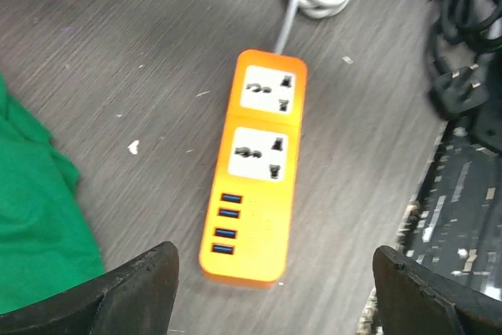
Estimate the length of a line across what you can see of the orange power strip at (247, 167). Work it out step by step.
Actual size ~ 4.9 cm
Endpoints: (217, 162), (295, 176)
Size in pixels = sqrt((295 - 217)**2 + (176 - 162)**2) = 79 px
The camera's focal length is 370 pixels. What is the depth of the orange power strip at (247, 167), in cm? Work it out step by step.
Distance from the camera = focal length * actual size / size in pixels = 370 * 4.9 / 79 = 22.9 cm
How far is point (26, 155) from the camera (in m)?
0.199
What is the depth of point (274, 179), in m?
0.228
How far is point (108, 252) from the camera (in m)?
0.228
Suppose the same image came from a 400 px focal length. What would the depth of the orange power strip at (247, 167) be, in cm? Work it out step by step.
Distance from the camera = focal length * actual size / size in pixels = 400 * 4.9 / 79 = 24.8 cm
